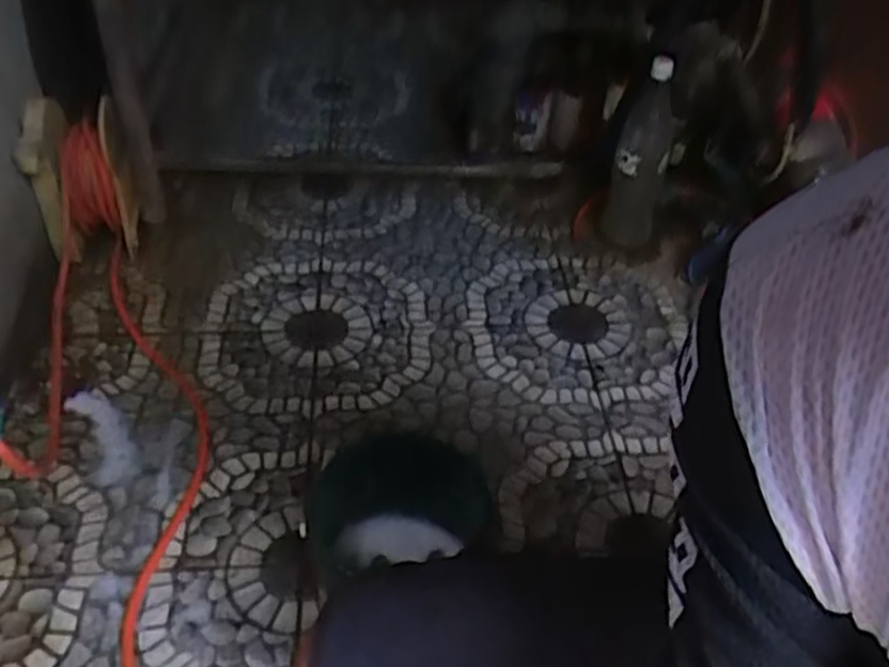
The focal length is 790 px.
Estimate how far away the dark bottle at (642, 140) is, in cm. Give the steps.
Edge pixels: (666, 54), (619, 246)
Actual size: about 31.4 cm
Size in the image = sqrt((666 - 619)^2 + (246 - 54)^2) = 198 px
Depth = focal length * actual size / size in the image = 790 * 31.4 / 198 = 125.3 cm
